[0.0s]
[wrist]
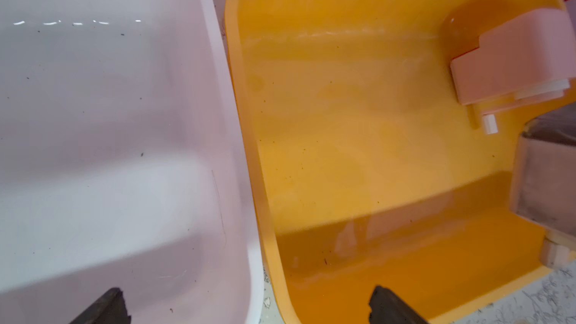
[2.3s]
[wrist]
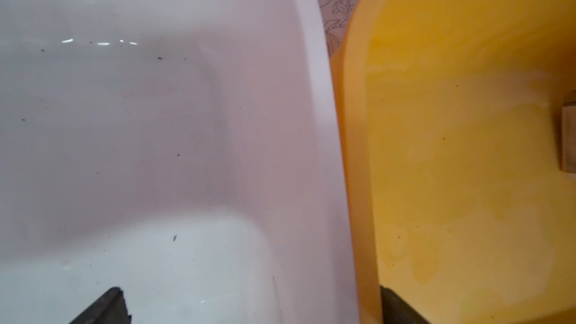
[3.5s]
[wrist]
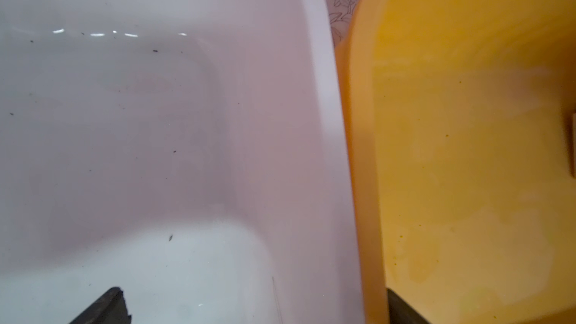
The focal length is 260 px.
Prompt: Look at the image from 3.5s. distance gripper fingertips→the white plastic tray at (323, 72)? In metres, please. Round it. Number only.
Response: 0.08

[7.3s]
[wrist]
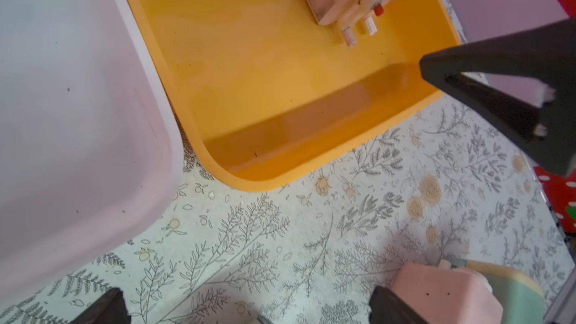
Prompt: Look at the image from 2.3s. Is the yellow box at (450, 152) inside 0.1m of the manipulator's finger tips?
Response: Nope.

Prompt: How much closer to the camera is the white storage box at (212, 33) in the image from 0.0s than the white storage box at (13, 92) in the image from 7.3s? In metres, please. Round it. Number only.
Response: 0.06

